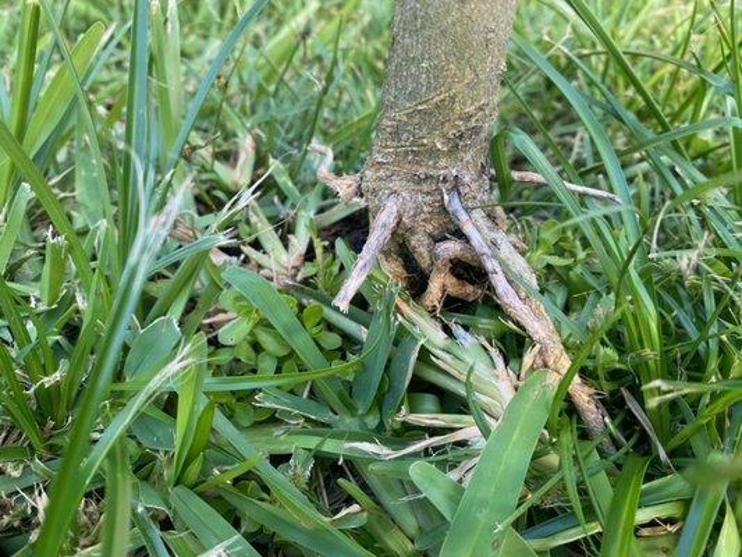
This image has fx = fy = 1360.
the spot at pixel 476,116 range from camera (m): 0.543
which farther the green grass blade near 96,390 vs the spot at pixel 139,20: spot at pixel 139,20
the spot at pixel 454,120 depth estimate (m): 0.540
